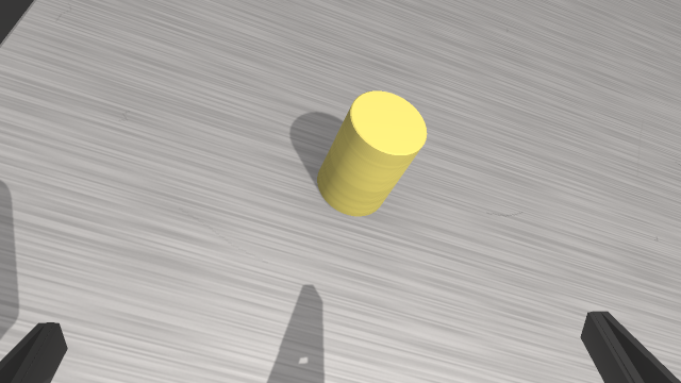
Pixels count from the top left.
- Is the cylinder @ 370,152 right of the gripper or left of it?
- right
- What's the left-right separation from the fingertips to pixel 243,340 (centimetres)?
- left: 2.9 cm
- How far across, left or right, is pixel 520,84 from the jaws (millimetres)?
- right: 113 mm
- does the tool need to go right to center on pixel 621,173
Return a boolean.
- true
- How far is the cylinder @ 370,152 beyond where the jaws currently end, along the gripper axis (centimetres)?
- 10.2 cm
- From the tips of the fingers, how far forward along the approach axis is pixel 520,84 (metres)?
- 0.227 m
